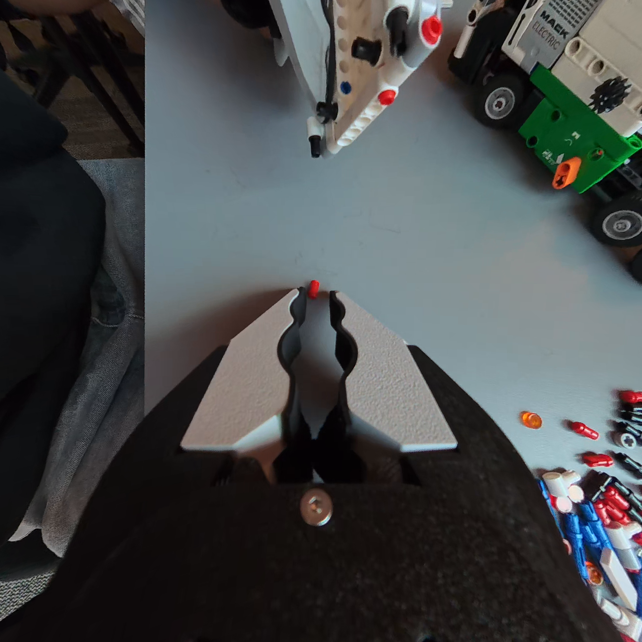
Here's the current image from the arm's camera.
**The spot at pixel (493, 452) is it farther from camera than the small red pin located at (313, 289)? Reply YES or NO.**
NO

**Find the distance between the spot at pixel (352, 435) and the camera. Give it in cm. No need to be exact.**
About 7 cm

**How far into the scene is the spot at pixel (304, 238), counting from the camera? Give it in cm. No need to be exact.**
About 17 cm

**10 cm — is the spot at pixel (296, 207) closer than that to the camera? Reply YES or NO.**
NO

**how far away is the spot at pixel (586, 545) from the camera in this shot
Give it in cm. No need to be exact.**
About 12 cm

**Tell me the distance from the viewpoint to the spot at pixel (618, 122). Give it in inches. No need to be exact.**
About 5 in

